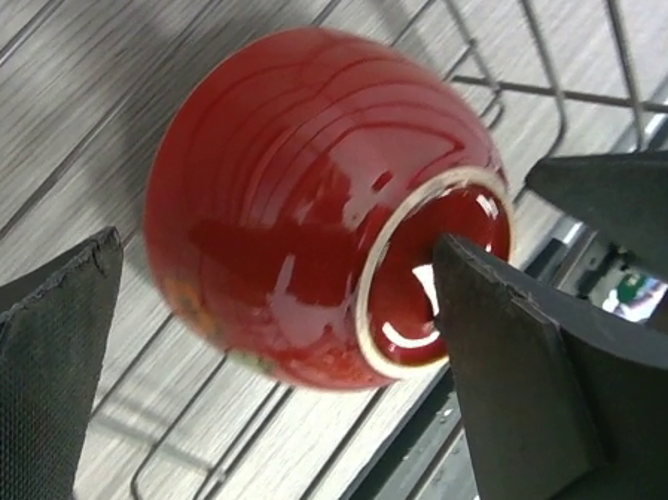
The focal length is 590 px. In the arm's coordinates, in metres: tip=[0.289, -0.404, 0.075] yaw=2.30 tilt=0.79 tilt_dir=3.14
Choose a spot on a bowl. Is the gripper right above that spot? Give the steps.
Bowl: at (293, 198)
Where the gripper would land: (281, 241)
Gap right in the image ≈ -0.001 m
Gap up in the image ≈ 0.014 m
Image right, in the arm's axes = (cos(yaw), sin(yaw)) = (cos(2.30), sin(2.30)) = (-0.666, 0.746)
Image up, in the arm's axes = (-sin(yaw), cos(yaw)) = (-0.746, -0.666)
Move = gap right · image right + gap up · image up = -0.001 · (-0.666, 0.746) + 0.014 · (-0.746, -0.666) = (-0.010, -0.010) m
Goal = tip + move = (0.289, -0.404) + (-0.010, -0.010) = (0.279, -0.414) m
Distance to move = √((-0.010)² + (-0.010)²) = 0.014 m
Lined up (within 0.02 m)? 0.014 < 0.02, so yes
